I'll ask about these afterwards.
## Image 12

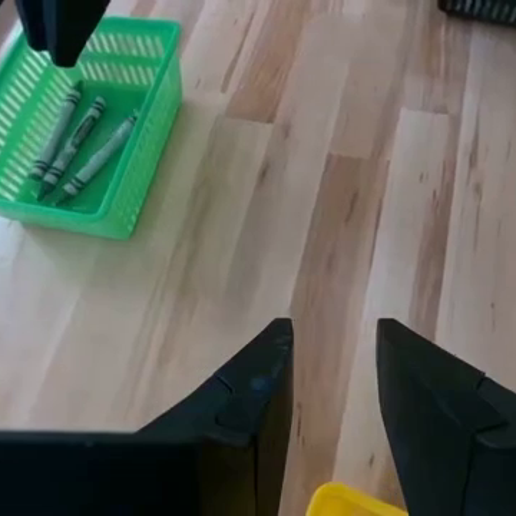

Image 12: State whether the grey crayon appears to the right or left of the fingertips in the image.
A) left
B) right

A)

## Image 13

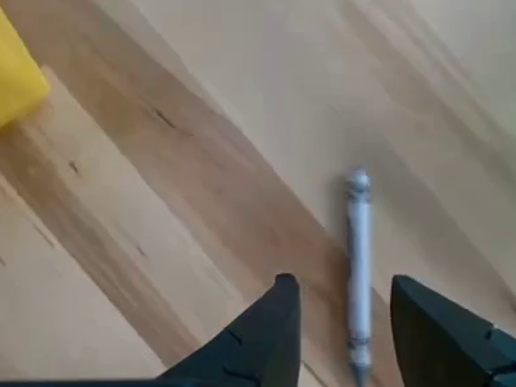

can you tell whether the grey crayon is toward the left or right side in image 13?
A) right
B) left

A)

